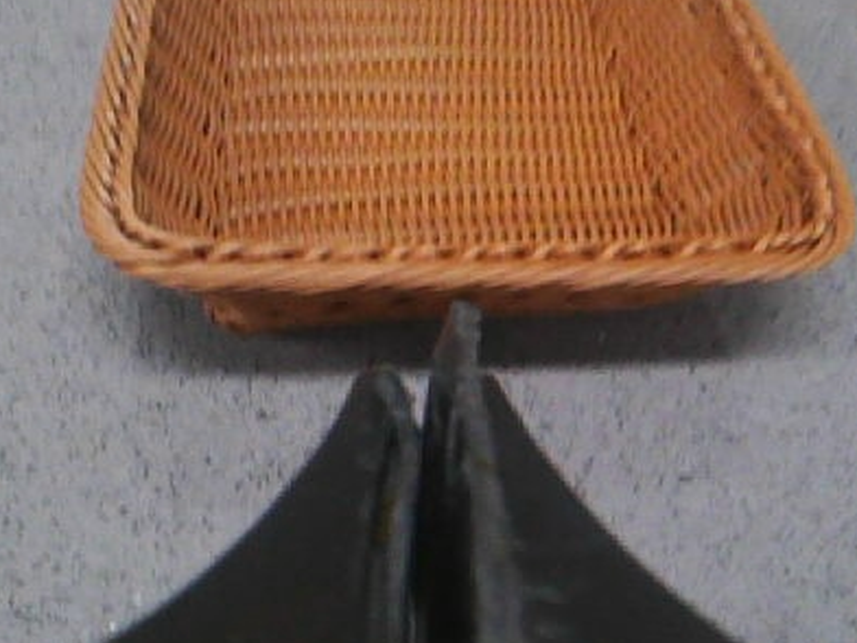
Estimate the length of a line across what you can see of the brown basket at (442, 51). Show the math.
True span ~ 24.0 cm
Edge pixels: (108, 52), (777, 52)
Span in the image = 777 - 108 = 669 px
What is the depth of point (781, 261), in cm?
32.5
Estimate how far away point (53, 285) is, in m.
0.378
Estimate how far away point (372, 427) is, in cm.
10.0
